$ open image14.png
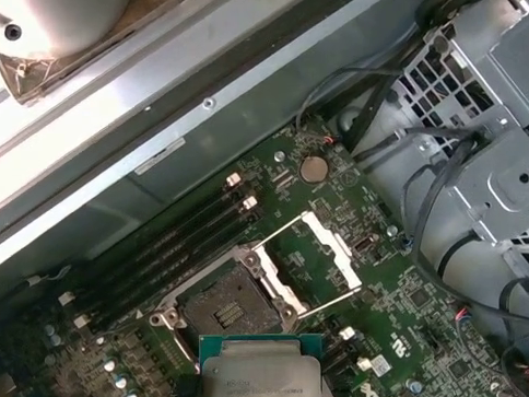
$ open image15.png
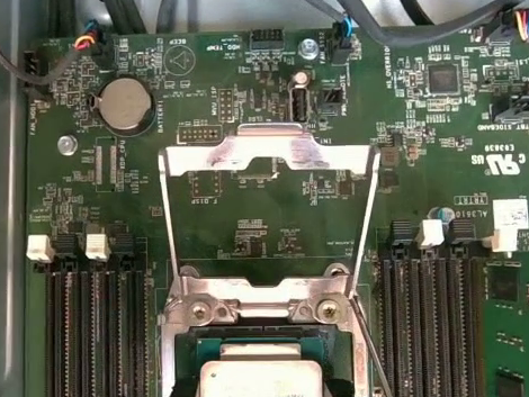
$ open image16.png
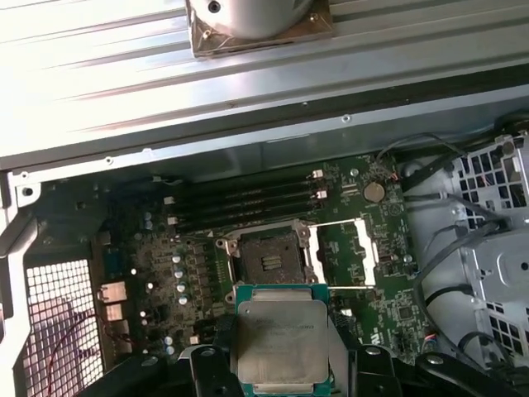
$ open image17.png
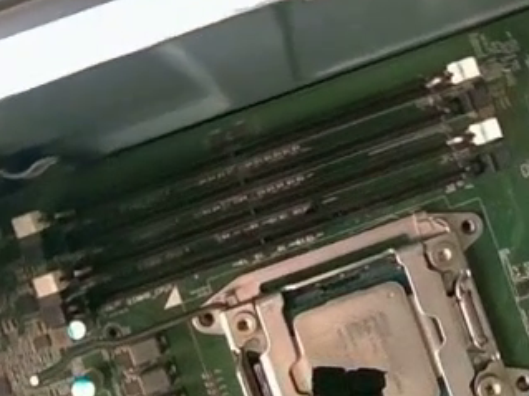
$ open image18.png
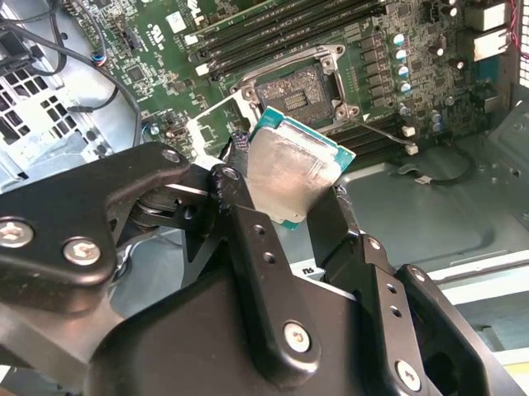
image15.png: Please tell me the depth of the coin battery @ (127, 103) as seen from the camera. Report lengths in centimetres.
16.7

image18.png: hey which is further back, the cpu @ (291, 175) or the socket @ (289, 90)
socket

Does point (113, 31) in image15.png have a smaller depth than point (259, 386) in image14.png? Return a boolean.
False

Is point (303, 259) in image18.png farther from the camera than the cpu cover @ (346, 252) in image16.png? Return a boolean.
False

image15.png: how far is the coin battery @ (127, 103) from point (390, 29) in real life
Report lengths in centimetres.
10.4

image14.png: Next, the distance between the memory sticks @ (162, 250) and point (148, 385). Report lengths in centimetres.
10.0

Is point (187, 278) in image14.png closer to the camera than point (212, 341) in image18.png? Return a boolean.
False

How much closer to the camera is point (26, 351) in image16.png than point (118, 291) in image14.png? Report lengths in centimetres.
10.6

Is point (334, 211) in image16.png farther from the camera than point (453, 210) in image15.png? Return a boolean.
True

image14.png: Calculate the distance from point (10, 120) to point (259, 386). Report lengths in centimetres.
32.1

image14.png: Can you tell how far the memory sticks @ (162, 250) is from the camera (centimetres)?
31.7

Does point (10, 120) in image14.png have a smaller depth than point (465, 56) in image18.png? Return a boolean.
False

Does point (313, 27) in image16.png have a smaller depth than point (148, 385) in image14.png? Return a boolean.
False

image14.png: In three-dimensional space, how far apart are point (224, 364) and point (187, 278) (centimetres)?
17.1

